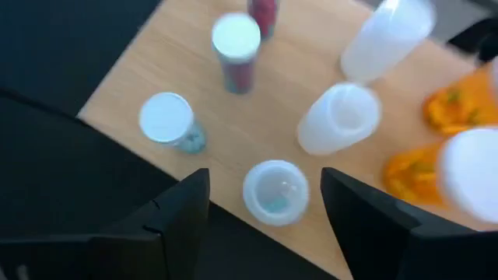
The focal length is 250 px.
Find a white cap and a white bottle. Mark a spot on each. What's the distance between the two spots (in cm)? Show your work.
White cap: pixel (166, 113), depth ≈ 12.7 cm
White bottle: pixel (398, 26), depth ≈ 13.9 cm
Gap across the image ≈ 13.4 cm
Depth gap = 13.9 − 12.7 = 1.2 cm
Total distance = √(gap across the image² + depth gap²) = √(13.4² + 1.2²) = 13.5 cm
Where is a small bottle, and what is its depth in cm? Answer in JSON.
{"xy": [267, 18], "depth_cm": 17.9}
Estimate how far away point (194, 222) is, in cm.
8.2
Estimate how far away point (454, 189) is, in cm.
11.8
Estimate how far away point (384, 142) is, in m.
0.19
